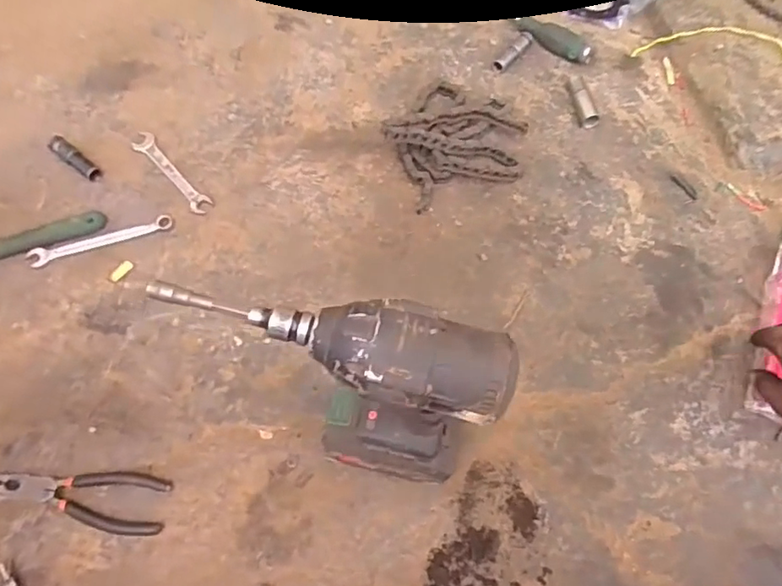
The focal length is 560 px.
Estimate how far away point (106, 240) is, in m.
0.63
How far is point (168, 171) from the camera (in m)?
0.68
